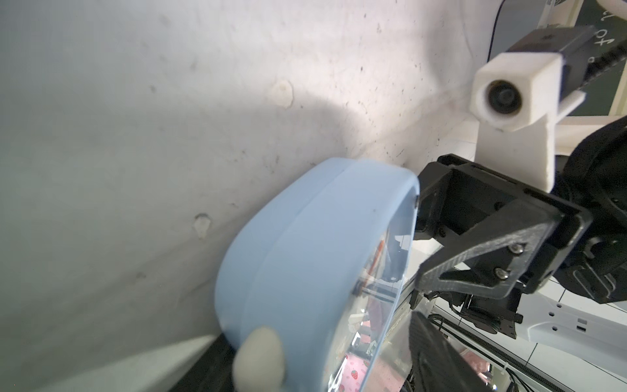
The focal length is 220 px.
**How far back from the lens is the surface at (410, 127)? Report lengths in mm. Leave out the unit.**
164

**What's the distance to the surface at (442, 261) from the camera position? Report lengths in mm. Leave out the unit.**
127

**how far away is the surface at (410, 127) from the surface at (245, 196)
Report lengths in mm. Leave out the unit.**
135

**What's the 3D distance the surface at (165, 84) to the surface at (361, 84)? Report lengths in mm. Leave out the unit.**
77

